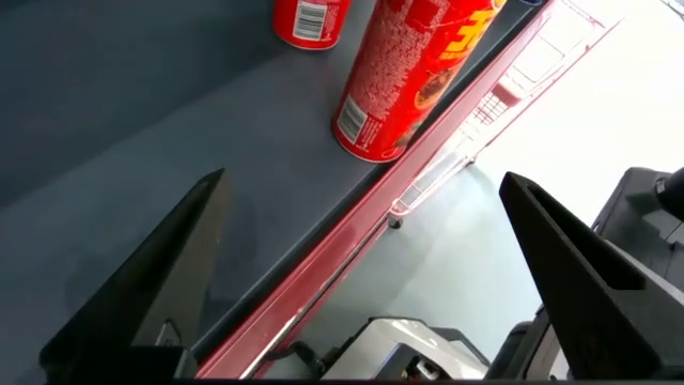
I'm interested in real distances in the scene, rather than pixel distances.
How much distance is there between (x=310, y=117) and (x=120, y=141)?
14.1 cm

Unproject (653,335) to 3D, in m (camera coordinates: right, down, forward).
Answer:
(0.062, 0.027, 0.070)

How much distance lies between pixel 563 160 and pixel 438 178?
0.799 metres

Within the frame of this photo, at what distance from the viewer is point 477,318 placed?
4.271 feet

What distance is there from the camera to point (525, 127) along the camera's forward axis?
1880mm

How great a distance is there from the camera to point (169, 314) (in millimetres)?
80

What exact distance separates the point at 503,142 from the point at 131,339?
1939mm

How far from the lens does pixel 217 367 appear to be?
19.2cm

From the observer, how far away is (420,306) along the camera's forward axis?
1.247m

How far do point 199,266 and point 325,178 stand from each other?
17.6 cm

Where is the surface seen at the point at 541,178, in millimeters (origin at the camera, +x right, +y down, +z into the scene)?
(991, -106, 1748)

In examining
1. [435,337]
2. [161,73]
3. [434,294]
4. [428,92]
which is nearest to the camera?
[428,92]

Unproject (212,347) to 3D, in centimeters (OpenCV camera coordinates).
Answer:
(-7.3, 8.2, 19.5)

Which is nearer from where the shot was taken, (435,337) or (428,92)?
(428,92)

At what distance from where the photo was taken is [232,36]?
0.318 metres

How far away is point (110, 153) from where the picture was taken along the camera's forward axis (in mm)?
235

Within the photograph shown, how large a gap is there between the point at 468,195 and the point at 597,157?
84.7 centimetres

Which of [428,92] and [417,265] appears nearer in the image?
[428,92]

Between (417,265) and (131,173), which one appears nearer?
(131,173)

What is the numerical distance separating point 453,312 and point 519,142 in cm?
102.7

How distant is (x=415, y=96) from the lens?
9.10 inches

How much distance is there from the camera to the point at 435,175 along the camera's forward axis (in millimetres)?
1505

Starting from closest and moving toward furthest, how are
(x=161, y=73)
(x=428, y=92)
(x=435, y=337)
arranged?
(x=428, y=92) → (x=161, y=73) → (x=435, y=337)
